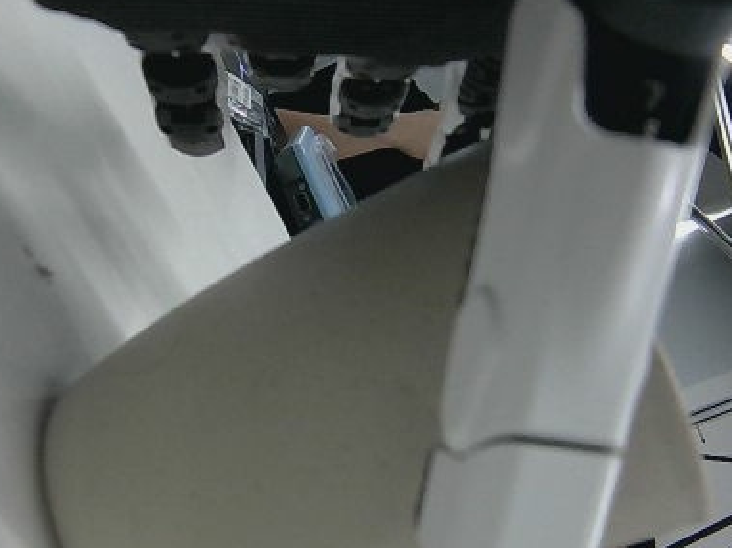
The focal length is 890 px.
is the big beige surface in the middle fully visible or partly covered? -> partly covered
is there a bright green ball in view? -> no, there isn't
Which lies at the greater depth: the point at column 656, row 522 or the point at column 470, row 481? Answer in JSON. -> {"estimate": "point at column 656, row 522"}
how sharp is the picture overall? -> it's fairly soft and grainy, with a lot of blur.
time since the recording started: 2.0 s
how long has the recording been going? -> 2.0 s
